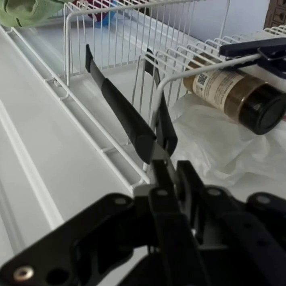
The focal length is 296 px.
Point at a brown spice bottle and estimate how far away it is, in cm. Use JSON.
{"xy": [237, 95], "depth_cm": 27.5}
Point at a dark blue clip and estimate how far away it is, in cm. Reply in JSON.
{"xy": [261, 53], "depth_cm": 27.1}
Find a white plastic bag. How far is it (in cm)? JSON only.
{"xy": [241, 149], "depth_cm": 29.0}
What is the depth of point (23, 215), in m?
0.278
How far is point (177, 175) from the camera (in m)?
0.168
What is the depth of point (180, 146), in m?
0.294
